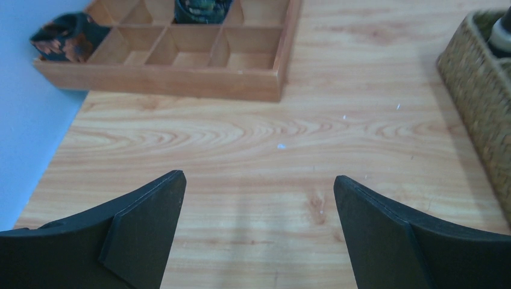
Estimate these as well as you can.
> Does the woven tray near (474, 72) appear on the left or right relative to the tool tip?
right
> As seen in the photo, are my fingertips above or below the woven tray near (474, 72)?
below
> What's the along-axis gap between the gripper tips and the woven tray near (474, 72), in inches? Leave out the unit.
5.8
